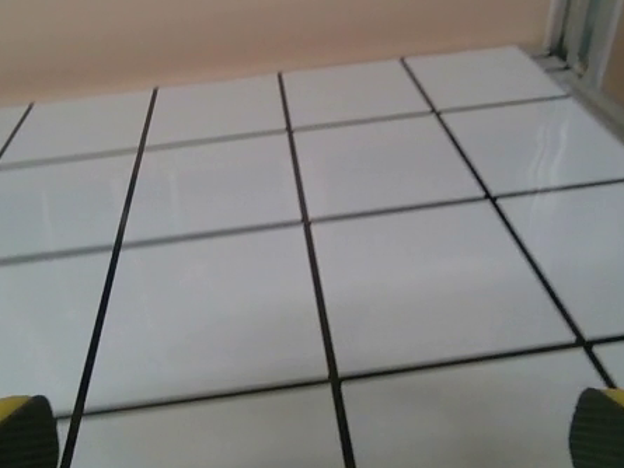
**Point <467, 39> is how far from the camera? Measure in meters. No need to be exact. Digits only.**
0.48

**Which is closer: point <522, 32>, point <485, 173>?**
point <485, 173>

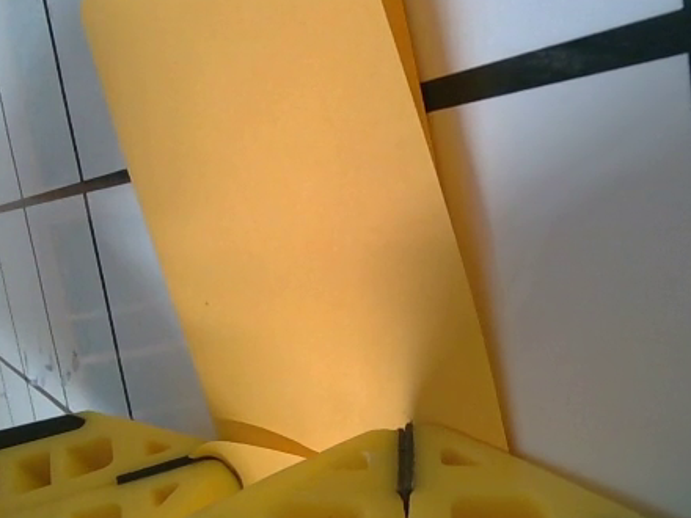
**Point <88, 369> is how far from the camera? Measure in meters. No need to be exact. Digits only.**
0.26

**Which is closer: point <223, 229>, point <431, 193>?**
point <431, 193>

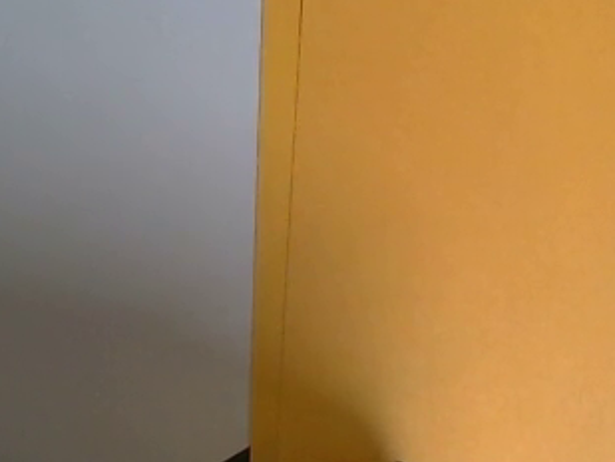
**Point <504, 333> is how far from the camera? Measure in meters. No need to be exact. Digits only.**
0.10

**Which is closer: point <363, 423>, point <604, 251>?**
point <363, 423>

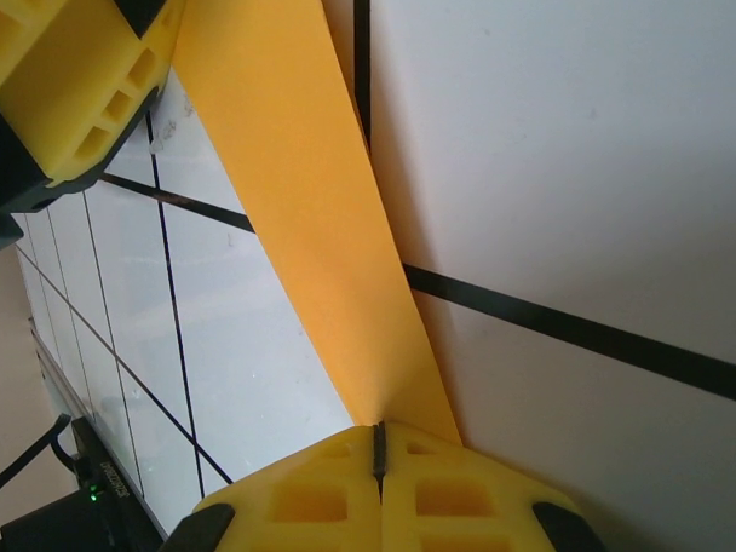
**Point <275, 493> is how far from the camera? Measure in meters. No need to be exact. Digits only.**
0.07

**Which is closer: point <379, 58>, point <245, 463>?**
point <379, 58>

